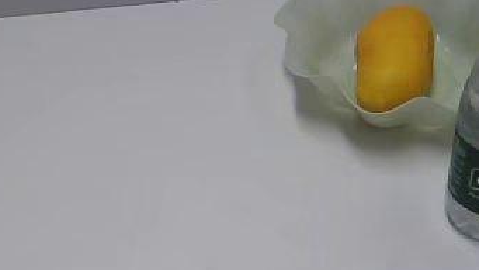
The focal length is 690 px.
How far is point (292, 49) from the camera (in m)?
0.548
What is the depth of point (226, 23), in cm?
65.2
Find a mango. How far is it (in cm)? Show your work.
Pixel: (395, 47)
Endpoints: (357, 59), (433, 59)
Apparent size = 433 - 357 = 76 px
True size ≈ 5.8 cm
Distance from the camera = focal length * true size / apparent size = 690 * 5.8 / 76 = 52.7 cm
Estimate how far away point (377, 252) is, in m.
0.453
